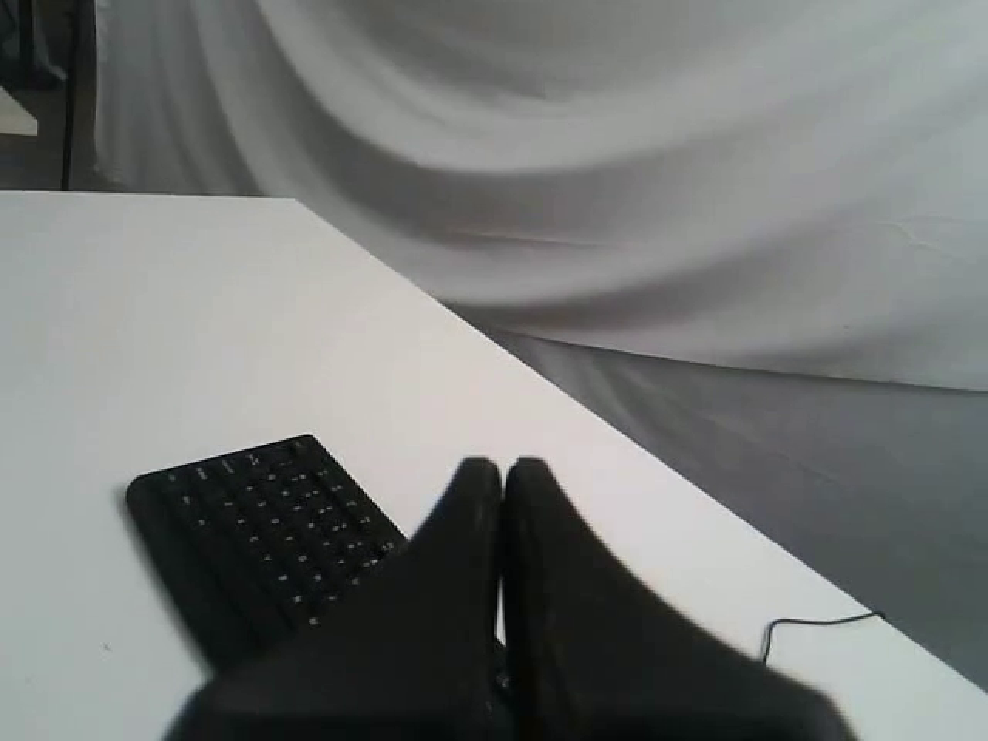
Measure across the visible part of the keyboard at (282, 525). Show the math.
Actual size ~ 14.7 cm
Endpoints: (164, 582), (360, 488)
Size in pixels = sqrt((360 - 164)**2 + (582 - 488)**2) = 217 px
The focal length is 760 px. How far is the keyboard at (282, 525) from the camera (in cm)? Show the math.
Distance from the camera = focal length * actual size / size in pixels = 760 * 14.7 / 217 = 51.5 cm
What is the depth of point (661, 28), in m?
1.191
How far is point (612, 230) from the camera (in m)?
1.313
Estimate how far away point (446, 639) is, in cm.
6.5
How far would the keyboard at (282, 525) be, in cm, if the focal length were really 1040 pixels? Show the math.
Distance from the camera = focal length * actual size / size in pixels = 1040 * 14.7 / 217 = 70.5 cm
